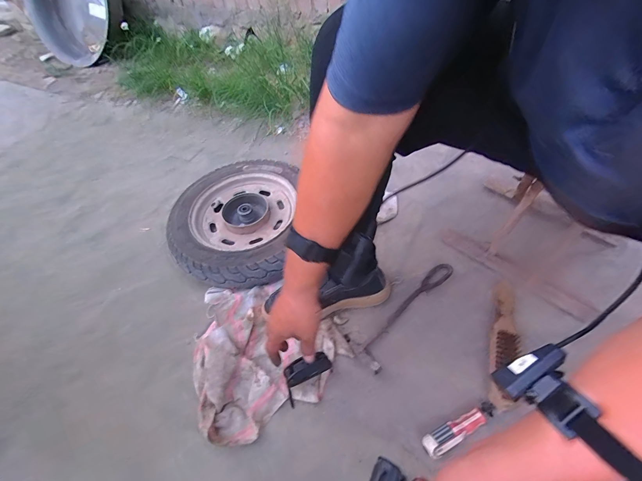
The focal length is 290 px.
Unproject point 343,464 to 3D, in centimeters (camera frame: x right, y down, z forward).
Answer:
(3.6, 36.8, 48.4)

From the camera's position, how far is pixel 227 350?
545mm

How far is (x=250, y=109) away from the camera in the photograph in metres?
1.05

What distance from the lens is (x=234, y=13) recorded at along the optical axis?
4.317 ft

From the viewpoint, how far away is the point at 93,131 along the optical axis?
3.879 ft

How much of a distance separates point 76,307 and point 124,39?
143.6 centimetres

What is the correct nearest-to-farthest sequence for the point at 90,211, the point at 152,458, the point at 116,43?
1. the point at 152,458
2. the point at 90,211
3. the point at 116,43

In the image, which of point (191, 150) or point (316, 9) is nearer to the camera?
point (191, 150)

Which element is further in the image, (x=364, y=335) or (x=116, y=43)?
(x=116, y=43)

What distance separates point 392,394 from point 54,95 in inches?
78.12

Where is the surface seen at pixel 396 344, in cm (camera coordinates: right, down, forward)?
(15.3, 21.1, 59.4)

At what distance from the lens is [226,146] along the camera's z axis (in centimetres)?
102.7

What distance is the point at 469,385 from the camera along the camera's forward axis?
53.5cm

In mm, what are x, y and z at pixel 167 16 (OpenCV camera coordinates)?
(-726, -1058, 1391)

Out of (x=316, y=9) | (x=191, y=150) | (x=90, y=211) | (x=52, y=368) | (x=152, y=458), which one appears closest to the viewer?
(x=152, y=458)

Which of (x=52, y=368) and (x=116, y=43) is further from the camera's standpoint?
(x=116, y=43)

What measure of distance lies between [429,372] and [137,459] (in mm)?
528

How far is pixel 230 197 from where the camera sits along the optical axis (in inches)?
31.69

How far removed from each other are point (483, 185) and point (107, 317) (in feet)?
3.29

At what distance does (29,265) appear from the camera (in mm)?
764

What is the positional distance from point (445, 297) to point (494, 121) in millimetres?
374

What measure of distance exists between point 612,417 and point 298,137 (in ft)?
3.21

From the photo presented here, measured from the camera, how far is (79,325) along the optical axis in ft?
2.16
